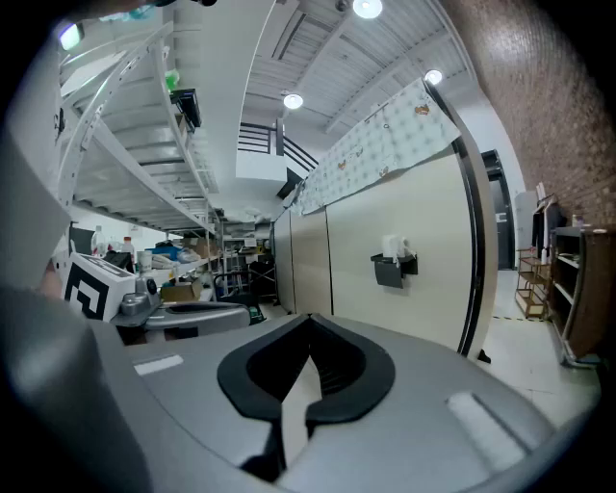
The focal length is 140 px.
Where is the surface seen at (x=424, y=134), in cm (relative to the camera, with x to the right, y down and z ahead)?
(46.1, -42.9, 40.3)

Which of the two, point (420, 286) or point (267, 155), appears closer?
point (420, 286)

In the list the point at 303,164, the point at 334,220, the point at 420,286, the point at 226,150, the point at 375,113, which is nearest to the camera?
the point at 420,286

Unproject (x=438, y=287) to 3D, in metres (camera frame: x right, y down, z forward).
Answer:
(0.503, 0.175, 0.441)

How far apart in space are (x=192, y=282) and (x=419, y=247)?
1843 millimetres

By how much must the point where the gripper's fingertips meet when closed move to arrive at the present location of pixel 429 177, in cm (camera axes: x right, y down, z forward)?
(47.9, -30.6, 33.6)

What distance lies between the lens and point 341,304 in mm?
1007

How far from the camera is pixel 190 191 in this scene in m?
1.40

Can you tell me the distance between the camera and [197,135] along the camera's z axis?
1619mm

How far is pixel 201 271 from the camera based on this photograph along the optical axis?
5.792ft

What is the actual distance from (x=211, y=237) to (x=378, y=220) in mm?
2585

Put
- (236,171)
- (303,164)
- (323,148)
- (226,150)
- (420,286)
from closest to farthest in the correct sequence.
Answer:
(420,286) → (226,150) → (236,171) → (303,164) → (323,148)

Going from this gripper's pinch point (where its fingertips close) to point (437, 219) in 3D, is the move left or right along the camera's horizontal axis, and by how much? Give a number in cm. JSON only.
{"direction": "right", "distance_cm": 49.2}

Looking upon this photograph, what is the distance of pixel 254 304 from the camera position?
1814 mm

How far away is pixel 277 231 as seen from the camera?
251.9cm

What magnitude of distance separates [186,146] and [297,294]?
194.9cm

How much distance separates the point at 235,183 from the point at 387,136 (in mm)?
3004

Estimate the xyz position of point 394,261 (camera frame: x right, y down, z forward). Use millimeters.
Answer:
(327, 73, 509)

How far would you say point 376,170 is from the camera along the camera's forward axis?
2.121 feet

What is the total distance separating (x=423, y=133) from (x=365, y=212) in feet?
1.55

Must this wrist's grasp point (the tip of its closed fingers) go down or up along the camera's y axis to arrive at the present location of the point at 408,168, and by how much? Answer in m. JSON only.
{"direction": "up", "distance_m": 0.374}

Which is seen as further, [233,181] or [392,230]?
[233,181]

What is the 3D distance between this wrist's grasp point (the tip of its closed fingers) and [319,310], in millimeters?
1354

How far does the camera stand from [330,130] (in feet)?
15.72

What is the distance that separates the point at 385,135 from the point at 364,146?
0.15 m

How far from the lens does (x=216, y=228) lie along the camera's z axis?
2.78m
